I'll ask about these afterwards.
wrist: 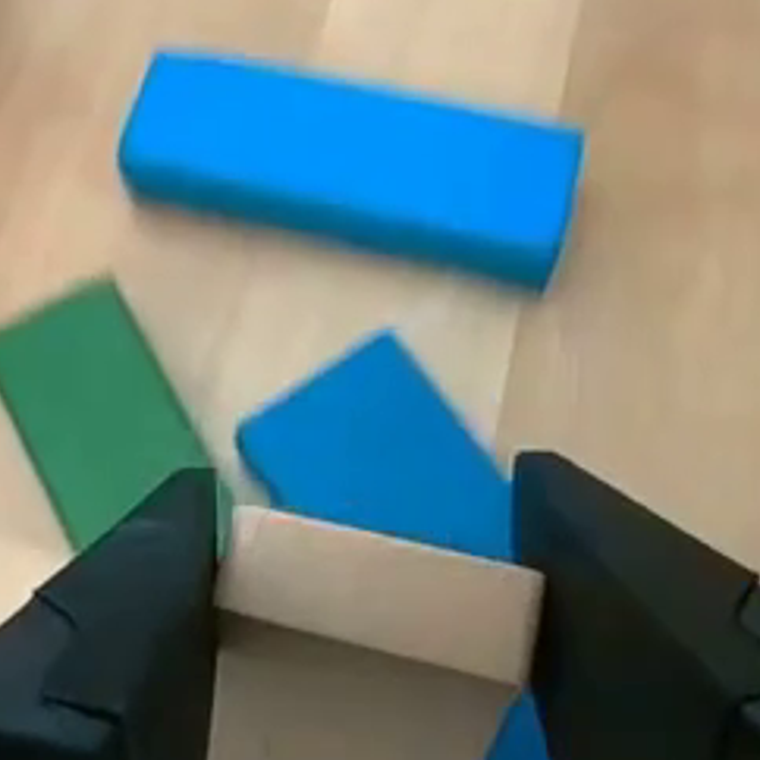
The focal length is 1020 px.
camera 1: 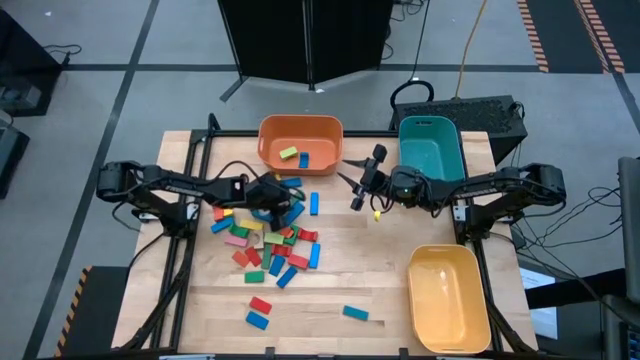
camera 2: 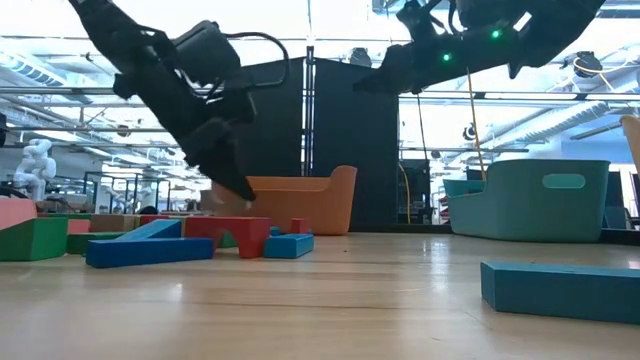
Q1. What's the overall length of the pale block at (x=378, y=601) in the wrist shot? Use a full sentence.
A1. The maximum extent of the pale block at (x=378, y=601) in the wrist shot is roughly 2.8 cm.

